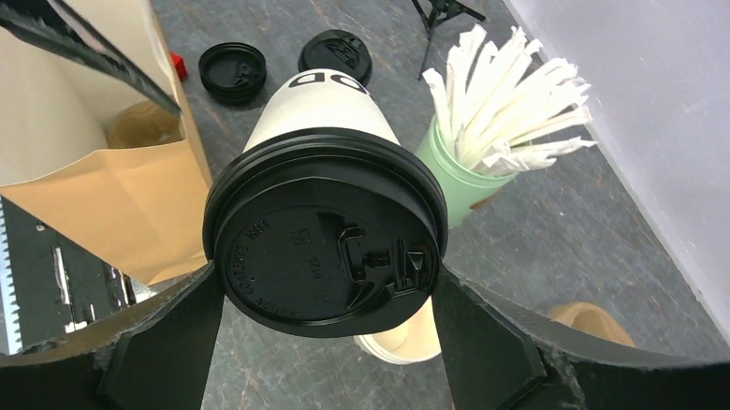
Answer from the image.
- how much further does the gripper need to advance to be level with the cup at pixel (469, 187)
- 22.0 centimetres
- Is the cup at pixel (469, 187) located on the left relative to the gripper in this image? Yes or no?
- no
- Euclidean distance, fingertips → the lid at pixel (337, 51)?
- 40.3 centimetres
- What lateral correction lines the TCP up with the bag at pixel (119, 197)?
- 14.9 centimetres left
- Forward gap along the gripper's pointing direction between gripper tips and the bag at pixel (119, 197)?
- 11.6 centimetres
